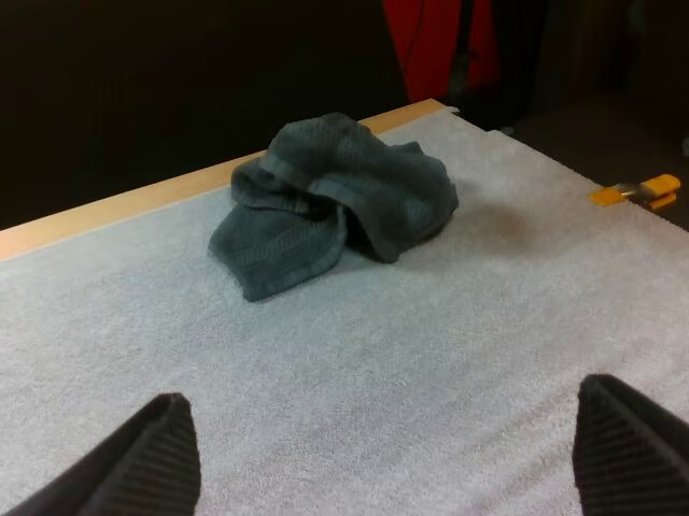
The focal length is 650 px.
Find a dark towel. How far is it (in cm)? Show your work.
Location: (324, 172)
Endpoints: (218, 227), (441, 164)
Span in pixels = sqrt((441 - 218)^2 + (227 - 164)^2) = 232 px
Actual span: about 25.1 cm
Distance = focal length * actual span / span in pixels = 650 * 25.1 / 232 = 70.3 cm
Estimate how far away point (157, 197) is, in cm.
78.4
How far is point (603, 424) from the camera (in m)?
0.091
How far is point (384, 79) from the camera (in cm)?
129.1
